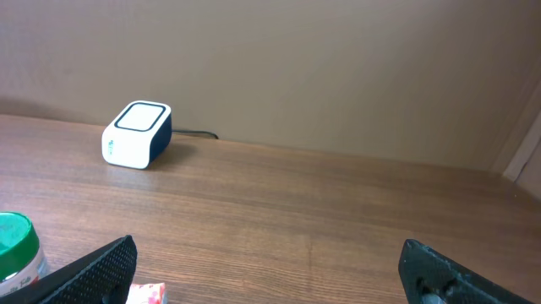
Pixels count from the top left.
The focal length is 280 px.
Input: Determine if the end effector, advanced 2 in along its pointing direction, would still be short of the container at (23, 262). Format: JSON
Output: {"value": true}
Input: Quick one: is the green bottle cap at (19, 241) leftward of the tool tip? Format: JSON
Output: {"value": true}
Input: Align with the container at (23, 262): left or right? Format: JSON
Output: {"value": "left"}
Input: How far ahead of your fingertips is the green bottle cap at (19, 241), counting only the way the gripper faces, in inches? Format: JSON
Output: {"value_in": 3.6}
